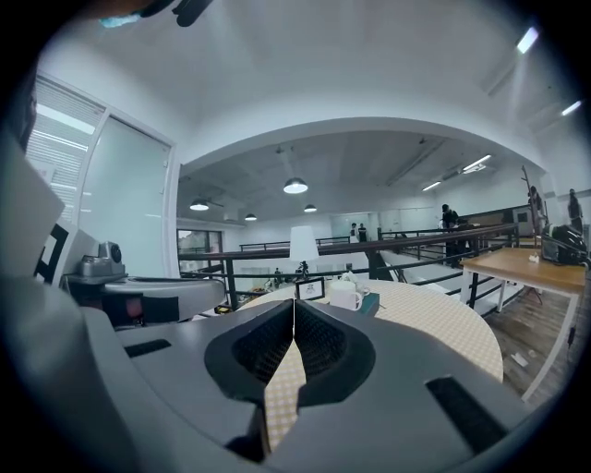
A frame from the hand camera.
From this vantage point, how far off is the surface at (x=356, y=197) (mm)? A rough figure will do. Number only.
4641
From this vantage point, how far off is the surface at (x=263, y=136) (mm)? A rough figure will do. Number only.
1217
From this vantage point, how far off is the cup at pixel (x=346, y=297) (mm)? A rough figure will do. Number only.
395
From this vantage point, how far off is the surface at (x=179, y=310) (mm)? A rough figure will do. Number only.
78
From this vantage point, how far off is the surface at (x=269, y=250) (mm)? A rough figure will do. Number only.
1216
